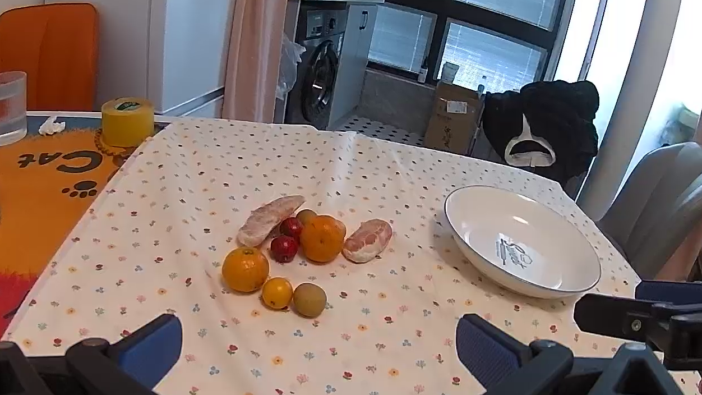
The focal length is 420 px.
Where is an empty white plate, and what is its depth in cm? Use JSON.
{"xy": [494, 225], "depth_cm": 50.0}
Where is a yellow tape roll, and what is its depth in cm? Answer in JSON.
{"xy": [128, 122], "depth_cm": 52.8}
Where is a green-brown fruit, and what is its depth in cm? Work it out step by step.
Pixel: (310, 299)
Opposite edges: (292, 295), (325, 306)
Apparent size = √((325 − 292)² + (306 − 295)²) = 35 px
Physical size ≈ 2.8 cm
Depth = focal length × physical size / apparent size = 420 × 2.8 / 35 = 33.6 cm
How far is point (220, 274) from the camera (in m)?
0.363
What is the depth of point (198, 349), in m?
0.290
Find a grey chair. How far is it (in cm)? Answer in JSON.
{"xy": [673, 197], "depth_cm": 93.0}
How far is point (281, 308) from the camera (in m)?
0.341
